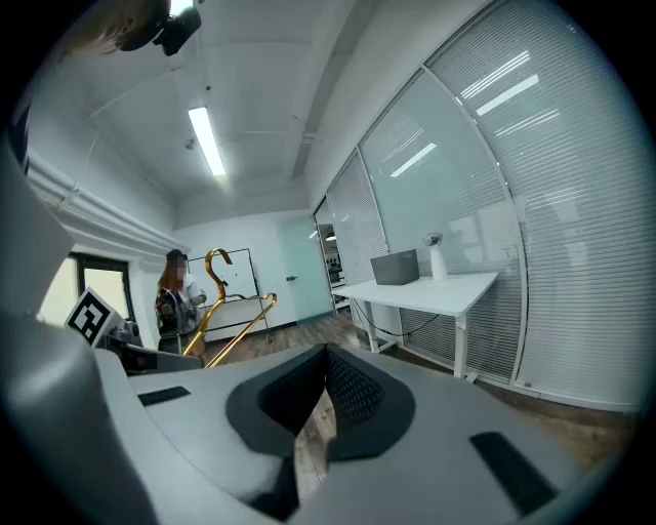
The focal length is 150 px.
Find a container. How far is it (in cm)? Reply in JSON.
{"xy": [395, 268], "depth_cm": 109.6}
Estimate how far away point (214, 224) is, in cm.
284.3
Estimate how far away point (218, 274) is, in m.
2.52
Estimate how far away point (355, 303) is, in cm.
244.3
